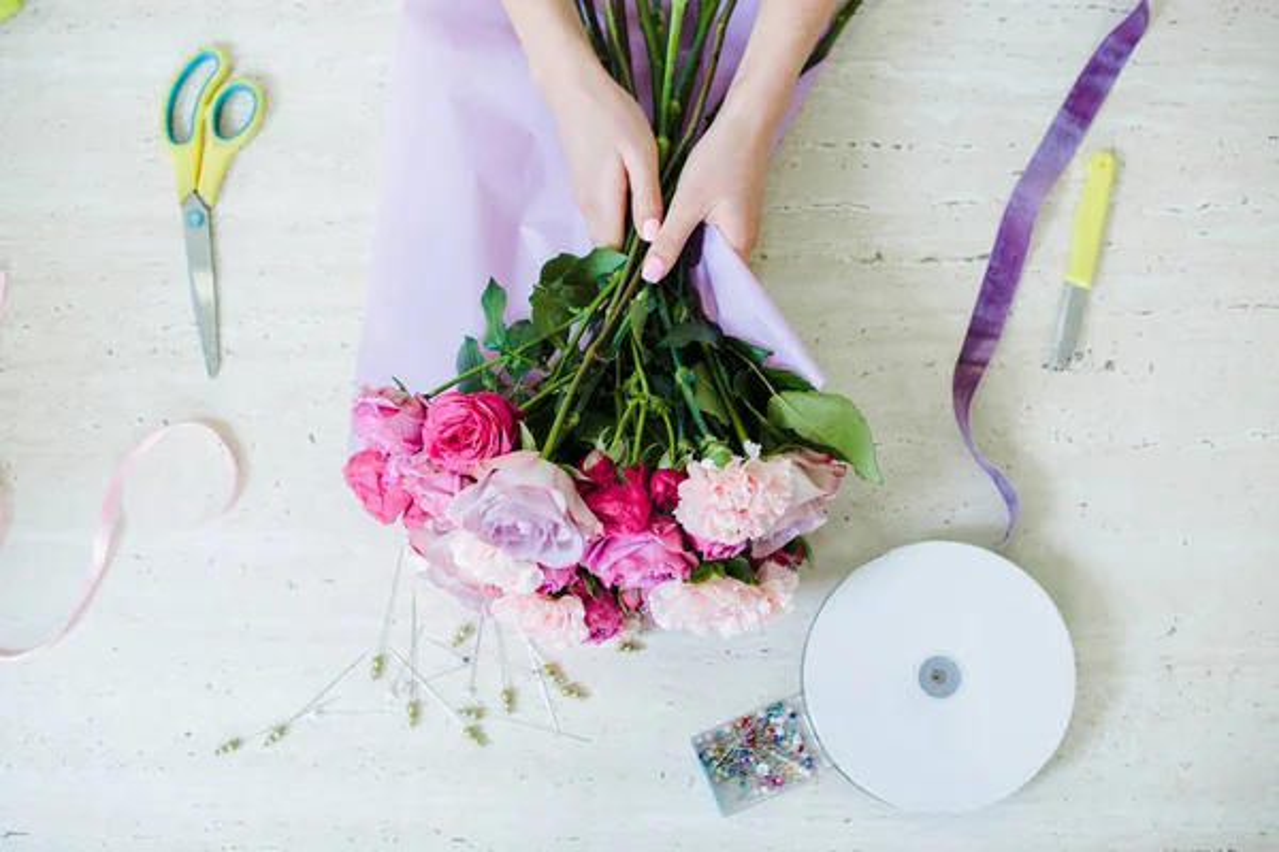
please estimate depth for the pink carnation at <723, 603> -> 83.1 cm
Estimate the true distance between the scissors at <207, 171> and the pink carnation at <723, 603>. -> 49.2 cm
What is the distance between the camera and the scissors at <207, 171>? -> 108.3 cm
